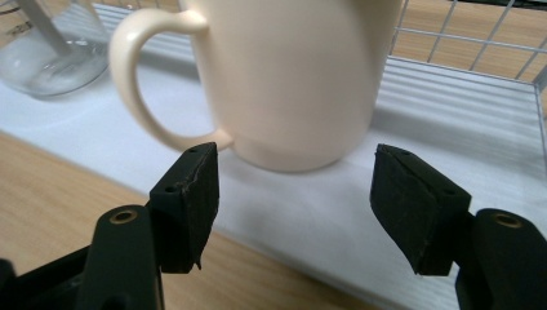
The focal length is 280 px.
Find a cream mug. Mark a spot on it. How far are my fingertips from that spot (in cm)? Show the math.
Where the fingertips would meet: pixel (295, 171), depth ≈ 11.2 cm
Cream mug: pixel (290, 54), depth ≈ 8.7 cm
Ahead = object depth − fingertip depth = 8.7 − 11.2 = -2.5 cm
Right of the fingertips ≈ -0.3 cm
Down from the fingertips ≈ -3.7 cm
Total distance = √(ahead² + right² + down²) = √((-2.5)² + (-0.3)² + (-3.7)²) = 4.5 cm
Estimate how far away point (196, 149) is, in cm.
9.2
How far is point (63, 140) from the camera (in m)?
0.16
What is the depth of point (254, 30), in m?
0.08
